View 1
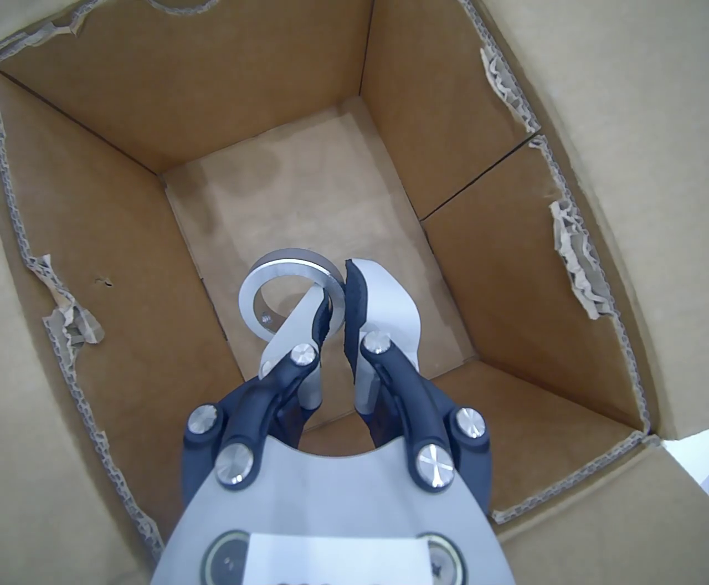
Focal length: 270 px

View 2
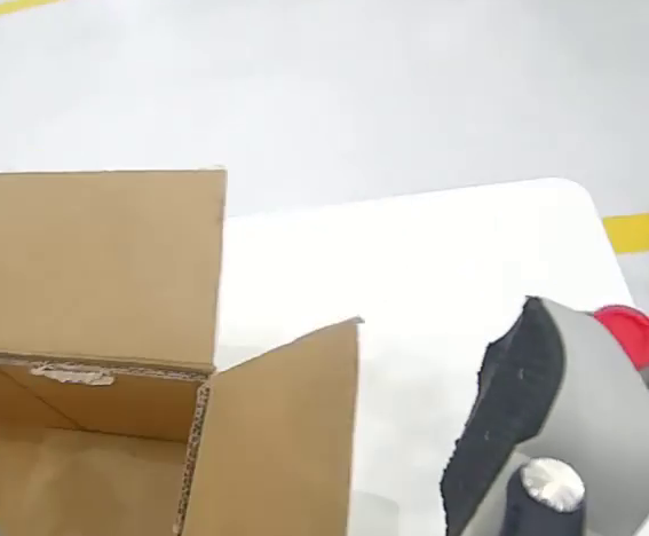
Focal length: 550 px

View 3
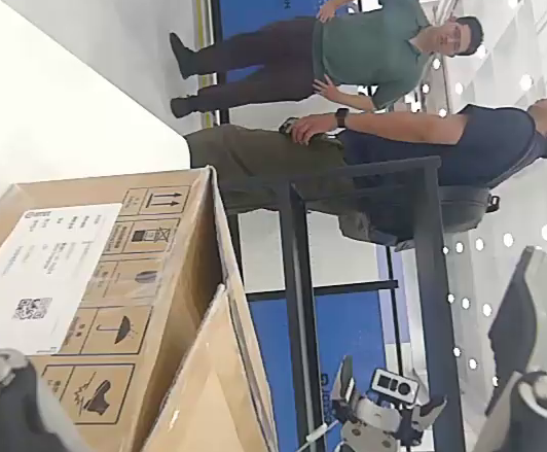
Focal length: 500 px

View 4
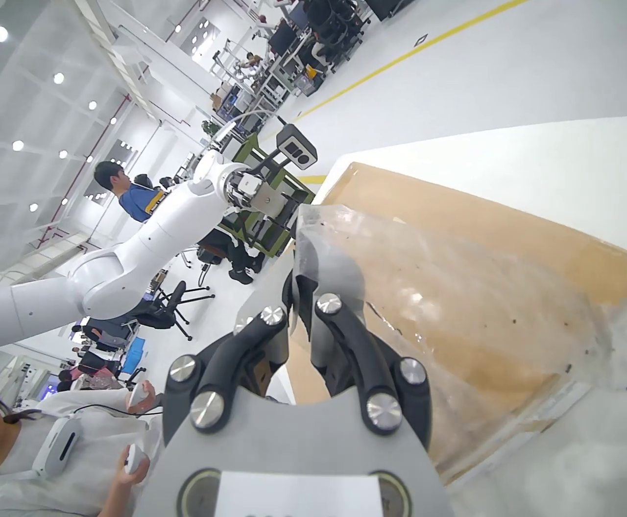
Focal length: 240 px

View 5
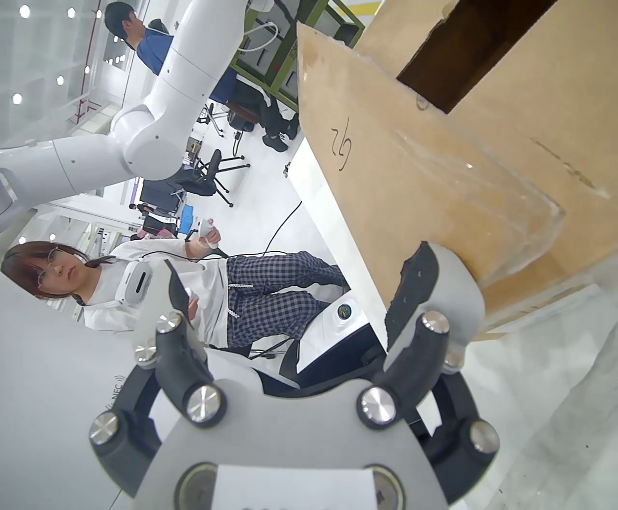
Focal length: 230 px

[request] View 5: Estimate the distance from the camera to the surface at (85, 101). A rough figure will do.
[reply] 474 cm.
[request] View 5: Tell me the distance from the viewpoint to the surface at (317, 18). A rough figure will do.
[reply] 122 cm.
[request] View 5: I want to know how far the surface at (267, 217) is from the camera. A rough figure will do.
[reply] 215 cm.
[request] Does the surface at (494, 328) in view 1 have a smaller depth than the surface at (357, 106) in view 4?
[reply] Yes.
